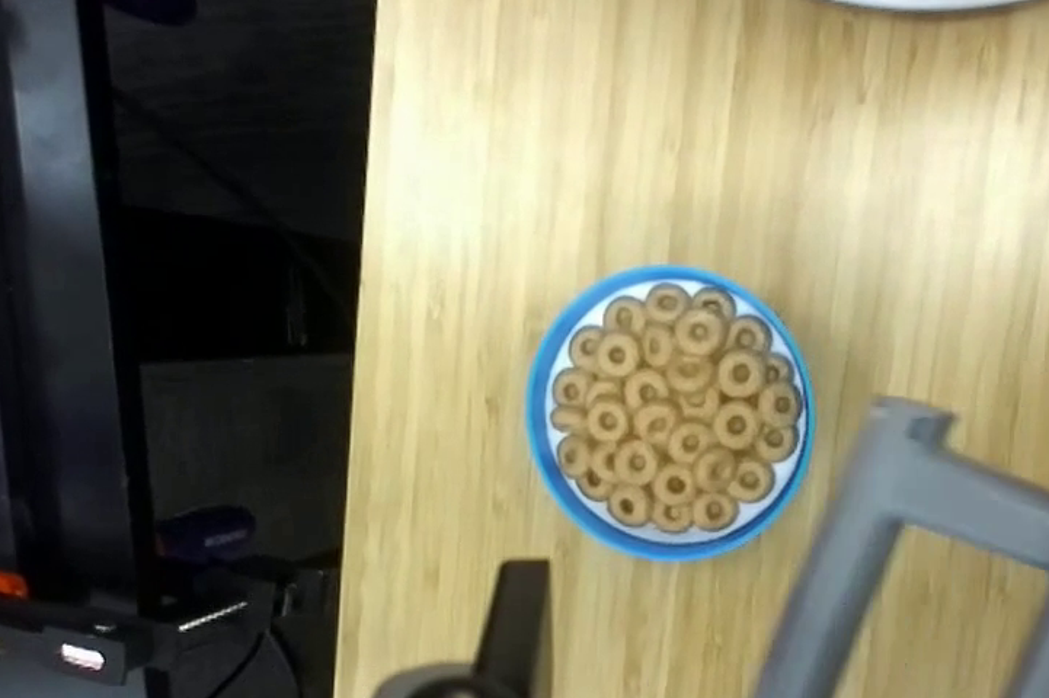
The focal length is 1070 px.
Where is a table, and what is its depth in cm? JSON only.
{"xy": [451, 204], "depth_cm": 41.0}
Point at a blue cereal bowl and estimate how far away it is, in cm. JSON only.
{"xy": [669, 413], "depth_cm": 35.8}
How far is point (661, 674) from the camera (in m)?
0.415
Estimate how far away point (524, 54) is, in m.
0.395
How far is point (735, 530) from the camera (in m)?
0.369
